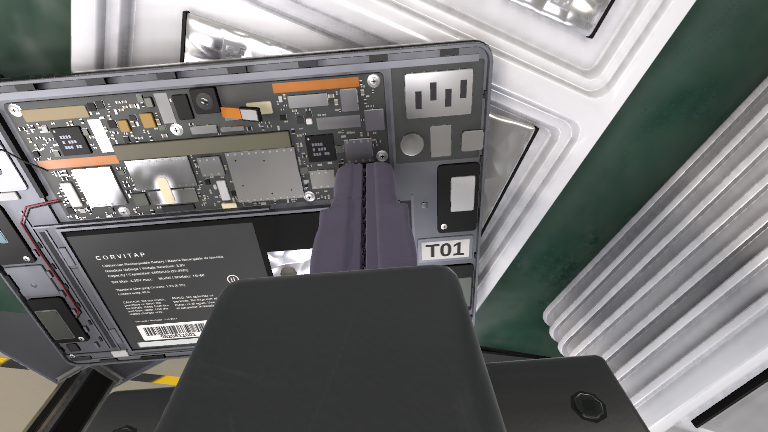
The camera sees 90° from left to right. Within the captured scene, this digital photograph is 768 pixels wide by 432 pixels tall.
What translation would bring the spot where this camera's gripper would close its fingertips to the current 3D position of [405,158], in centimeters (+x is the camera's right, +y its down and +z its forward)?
(1.7, -1.0, 0.3)

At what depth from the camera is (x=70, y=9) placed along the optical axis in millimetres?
152

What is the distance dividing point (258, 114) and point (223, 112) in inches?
0.73

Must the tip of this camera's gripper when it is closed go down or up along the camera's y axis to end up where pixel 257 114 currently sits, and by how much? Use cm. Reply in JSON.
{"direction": "up", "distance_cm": 2.4}

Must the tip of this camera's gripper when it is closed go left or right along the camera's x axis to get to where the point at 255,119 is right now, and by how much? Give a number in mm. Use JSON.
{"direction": "left", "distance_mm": 42}

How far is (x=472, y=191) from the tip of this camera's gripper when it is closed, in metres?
0.049

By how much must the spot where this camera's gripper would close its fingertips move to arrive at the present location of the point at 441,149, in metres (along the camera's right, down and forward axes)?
(0.033, -0.014, 0.000)

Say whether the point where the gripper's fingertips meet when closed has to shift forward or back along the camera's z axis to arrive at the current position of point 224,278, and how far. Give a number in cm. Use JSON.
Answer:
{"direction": "forward", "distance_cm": 3.2}

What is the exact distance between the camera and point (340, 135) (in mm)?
165

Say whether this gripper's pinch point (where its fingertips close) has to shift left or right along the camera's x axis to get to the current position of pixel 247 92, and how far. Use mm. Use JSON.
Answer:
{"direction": "left", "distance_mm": 47}

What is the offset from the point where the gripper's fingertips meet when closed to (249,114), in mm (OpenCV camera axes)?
(-44, -24, -18)

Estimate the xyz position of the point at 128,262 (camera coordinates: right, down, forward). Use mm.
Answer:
(-126, 23, 192)

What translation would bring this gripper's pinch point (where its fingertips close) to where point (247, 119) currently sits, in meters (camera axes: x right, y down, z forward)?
(-0.046, -0.022, -0.016)

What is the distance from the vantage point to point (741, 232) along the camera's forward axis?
0.164m

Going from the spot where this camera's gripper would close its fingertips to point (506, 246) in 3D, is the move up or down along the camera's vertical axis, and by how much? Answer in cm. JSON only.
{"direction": "down", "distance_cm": 3.1}

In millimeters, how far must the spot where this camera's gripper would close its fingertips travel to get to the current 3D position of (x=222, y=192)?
66

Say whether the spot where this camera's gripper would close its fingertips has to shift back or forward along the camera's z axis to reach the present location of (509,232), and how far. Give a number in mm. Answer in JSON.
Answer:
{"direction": "forward", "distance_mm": 36}

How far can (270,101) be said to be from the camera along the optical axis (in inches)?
6.15
